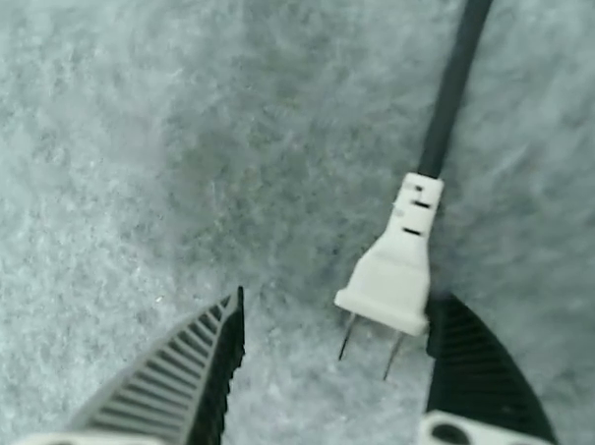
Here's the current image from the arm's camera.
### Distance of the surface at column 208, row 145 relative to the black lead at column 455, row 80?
Estimated: 6.9 cm.

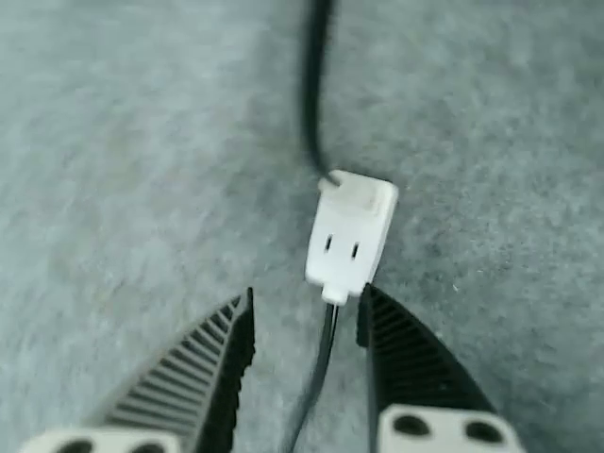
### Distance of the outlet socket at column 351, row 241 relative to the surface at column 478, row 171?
Estimated: 6.5 cm.

